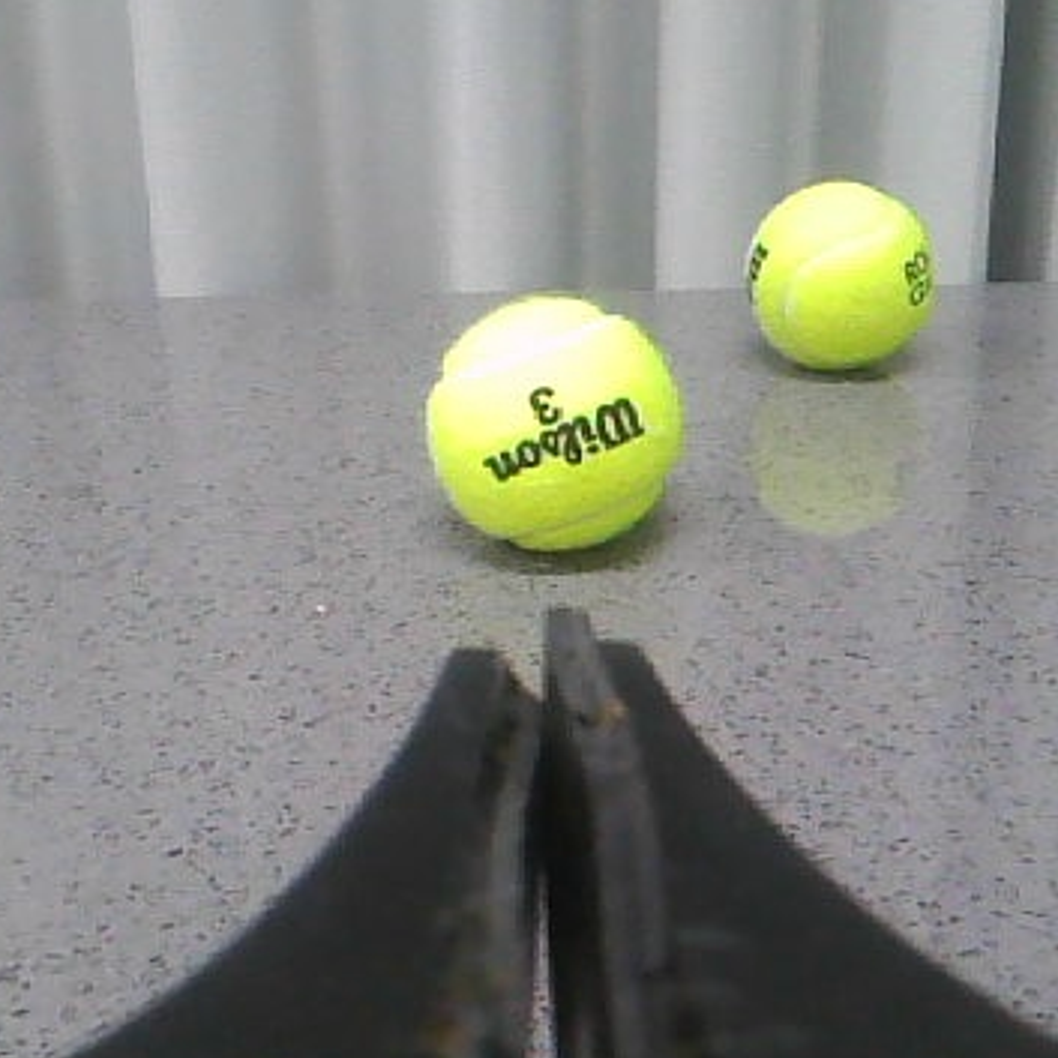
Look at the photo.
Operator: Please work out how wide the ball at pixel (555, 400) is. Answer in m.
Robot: 0.062
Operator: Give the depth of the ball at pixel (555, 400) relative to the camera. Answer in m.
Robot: 0.359
